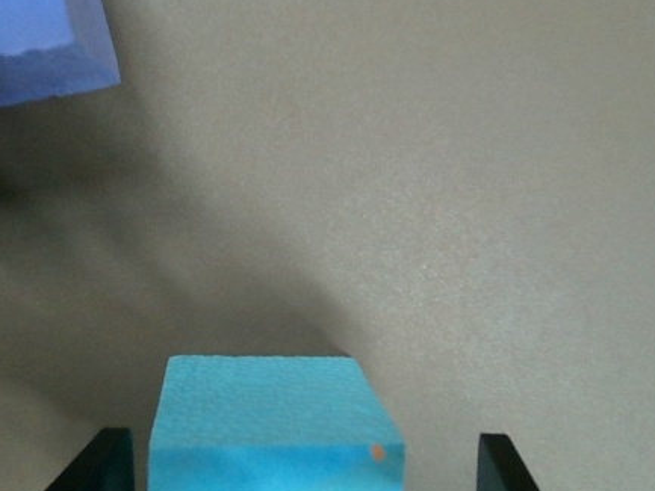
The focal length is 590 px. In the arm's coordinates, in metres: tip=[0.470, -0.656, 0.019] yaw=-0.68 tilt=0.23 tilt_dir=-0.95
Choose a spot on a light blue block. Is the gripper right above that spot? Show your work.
Light blue block: pixel (271, 475)
Going straight down, the gripper lands at: (306, 462)
Offset right in the image: about -0.012 m
Offset up in the image: about 0.017 m, after correcting for the viewing angle (in raw pixels, the point is below the landing spot)
Image right, in the arm's axes = (cos(yaw), sin(yaw)) = (cos(-0.68), sin(-0.68)) = (0.778, -0.629)
Image up, in the arm's axes = (-sin(yaw), cos(yaw)) = (0.629, 0.778)
Move = offset right * image right + offset up * image up = -0.012 * (0.778, -0.629) + 0.017 * (0.629, 0.778) = (0.001, 0.021) m
New position = tip + move = (0.470, -0.656) + (0.001, 0.021) = (0.471, -0.635) m
Length of the move = sqrt(0.001^2 + 0.021^2) = 0.021 m
Lined up (within 0.02 m)? 0.021 >= 0.02, so no
